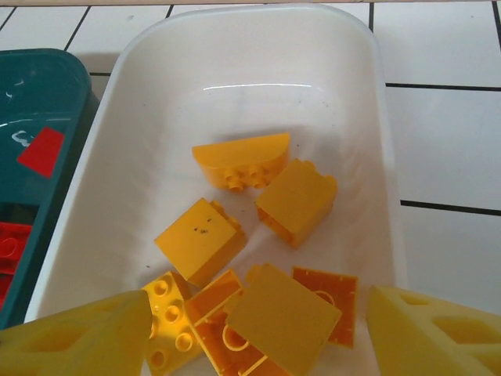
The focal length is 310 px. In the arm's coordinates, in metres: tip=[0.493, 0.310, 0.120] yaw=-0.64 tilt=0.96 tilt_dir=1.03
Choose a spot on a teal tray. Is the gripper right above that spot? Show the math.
Teal tray: at (39, 94)
Spot straight below the gripper: (269, 318)
Gap right in the image ~ -0.181 m
Gap up in the image ~ 0.173 m
Image right, in the arm's axes = (cos(yaw), sin(yaw)) = (cos(-0.64), sin(-0.64)) = (0.802, -0.597)
Image up, in the arm's axes = (-sin(yaw), cos(yaw)) = (0.597, 0.802)
Move = gap right * image right + gap up * image up = -0.181 * (0.802, -0.597) + 0.173 * (0.597, 0.802) = (-0.042, 0.247) m
Goal = tip + move = (0.493, 0.310) + (-0.042, 0.247) = (0.451, 0.557) m
Distance to move = sqrt((-0.042)**2 + 0.247**2) = 0.251 m
Lined up (within 0.02 m)? 0.251 >= 0.02, so no
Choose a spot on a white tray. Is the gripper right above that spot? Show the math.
White tray: at (376, 118)
Spot straight below the gripper: (269, 318)
Gap right in the image ~ 0.059 m
Gap up in the image ~ 0.094 m
Image right, in the arm's axes = (cos(yaw), sin(yaw)) = (cos(-0.64), sin(-0.64)) = (0.802, -0.597)
Image up, in the arm's axes = (-sin(yaw), cos(yaw)) = (0.597, 0.802)
Move = gap right * image right + gap up * image up = 0.059 * (0.802, -0.597) + 0.094 * (0.597, 0.802) = (0.103, 0.040) m
Goal = tip + move = (0.493, 0.310) + (0.103, 0.040) = (0.596, 0.350) m
Distance to move = sqrt(0.103**2 + 0.040**2) = 0.110 m
Lined up (within 0.02 m)? 0.110 >= 0.02, so no
